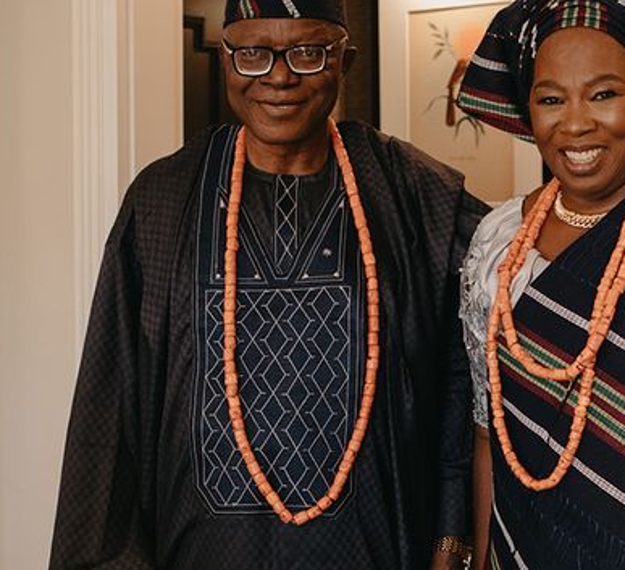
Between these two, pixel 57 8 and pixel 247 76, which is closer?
pixel 247 76

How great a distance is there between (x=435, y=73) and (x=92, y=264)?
1.82 metres

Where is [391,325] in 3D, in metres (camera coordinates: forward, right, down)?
(2.21, 0.13, 0.06)

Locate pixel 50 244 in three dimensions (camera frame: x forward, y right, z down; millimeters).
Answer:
(2972, -556, -87)

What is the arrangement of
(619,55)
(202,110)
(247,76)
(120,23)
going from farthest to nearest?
(202,110)
(120,23)
(247,76)
(619,55)

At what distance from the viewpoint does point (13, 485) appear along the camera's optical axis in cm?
309

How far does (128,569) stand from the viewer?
7.40 ft

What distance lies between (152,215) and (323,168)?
298 millimetres

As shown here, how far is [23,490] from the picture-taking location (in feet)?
10.1

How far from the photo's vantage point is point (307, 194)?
2256mm

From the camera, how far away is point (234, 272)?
2.22 m

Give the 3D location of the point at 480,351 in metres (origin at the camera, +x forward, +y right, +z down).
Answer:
(2.02, 0.25, 0.10)

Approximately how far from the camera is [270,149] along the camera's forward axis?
2248 mm

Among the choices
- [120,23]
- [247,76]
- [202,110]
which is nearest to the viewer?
[247,76]

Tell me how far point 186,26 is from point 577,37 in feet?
8.10

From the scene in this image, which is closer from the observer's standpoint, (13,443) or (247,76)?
(247,76)

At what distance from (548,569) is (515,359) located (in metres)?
0.28

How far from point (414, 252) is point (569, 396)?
0.51 metres

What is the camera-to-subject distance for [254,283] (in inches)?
87.5

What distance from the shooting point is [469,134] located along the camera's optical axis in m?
4.26

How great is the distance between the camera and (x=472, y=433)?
7.55 ft

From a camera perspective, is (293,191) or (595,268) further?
(293,191)

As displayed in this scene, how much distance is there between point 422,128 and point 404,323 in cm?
224
